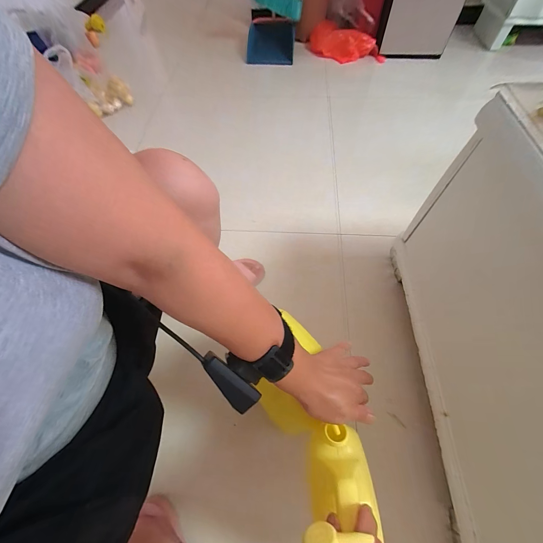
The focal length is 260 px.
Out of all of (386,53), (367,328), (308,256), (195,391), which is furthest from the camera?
(386,53)

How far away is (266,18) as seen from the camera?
1.348 meters

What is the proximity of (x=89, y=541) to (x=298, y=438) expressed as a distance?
0.390 metres

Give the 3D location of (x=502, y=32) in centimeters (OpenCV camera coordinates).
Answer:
(111.0, -115.1, 124.5)

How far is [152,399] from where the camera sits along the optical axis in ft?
1.170

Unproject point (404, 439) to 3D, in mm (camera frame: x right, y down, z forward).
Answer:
(282, 357, 549)

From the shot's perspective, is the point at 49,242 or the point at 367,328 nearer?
the point at 49,242

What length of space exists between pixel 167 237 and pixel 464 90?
4.949 feet

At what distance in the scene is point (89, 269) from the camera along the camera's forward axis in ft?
0.552

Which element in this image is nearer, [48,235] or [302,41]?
[48,235]

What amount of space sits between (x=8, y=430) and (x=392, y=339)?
0.683 m

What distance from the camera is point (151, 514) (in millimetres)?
483

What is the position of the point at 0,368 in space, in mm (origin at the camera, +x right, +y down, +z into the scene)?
(-148, 53, 141)

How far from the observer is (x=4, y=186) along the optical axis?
0.372 feet

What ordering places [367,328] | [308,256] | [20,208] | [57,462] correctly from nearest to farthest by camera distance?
[20,208]
[57,462]
[367,328]
[308,256]

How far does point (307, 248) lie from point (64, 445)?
2.171ft

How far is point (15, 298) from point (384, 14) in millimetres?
1630

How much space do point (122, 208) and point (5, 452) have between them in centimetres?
16.0

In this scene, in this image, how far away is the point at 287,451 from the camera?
554mm

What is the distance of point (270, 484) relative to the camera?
530 mm

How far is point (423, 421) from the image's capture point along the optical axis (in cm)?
55.3

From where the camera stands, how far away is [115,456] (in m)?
0.312

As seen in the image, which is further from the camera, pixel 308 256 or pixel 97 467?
pixel 308 256
